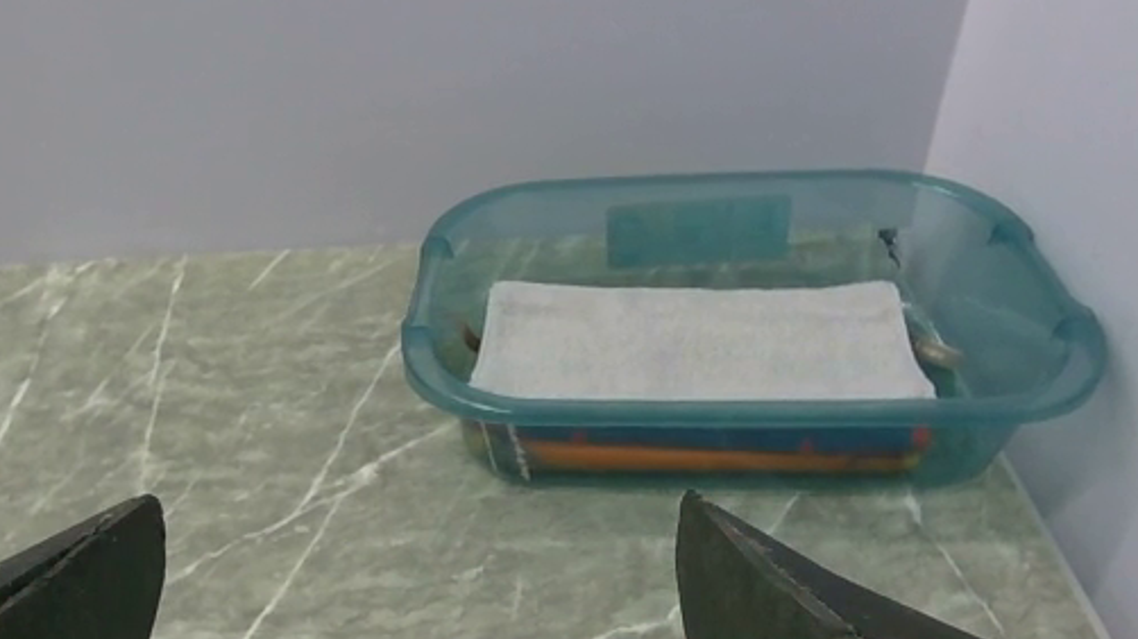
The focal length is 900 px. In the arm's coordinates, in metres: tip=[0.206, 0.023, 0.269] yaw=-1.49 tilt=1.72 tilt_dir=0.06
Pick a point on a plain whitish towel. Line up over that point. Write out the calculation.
Plain whitish towel: pixel (556, 341)
Going straight down, the gripper lands: below the image
Error right in the image ≈ 0.043 m
Error up in the image ≈ 0.349 m
Image right, in the arm's axes = (cos(yaw), sin(yaw)) = (cos(-1.49), sin(-1.49)) = (0.081, -0.997)
Image up, in the arm's axes = (-sin(yaw), cos(yaw)) = (0.997, 0.081)
Move = error right · image right + error up · image up = 0.043 · (0.081, -0.997) + 0.349 · (0.997, 0.081) = (0.351, -0.015) m
New position = tip + move = (0.206, 0.023) + (0.351, -0.015) = (0.557, 0.008) m
Distance to move = √(0.351² + (-0.015)²) = 0.351 m
Already lined up (within 0.02 m)? 0.351 ≥ 0.02, so no
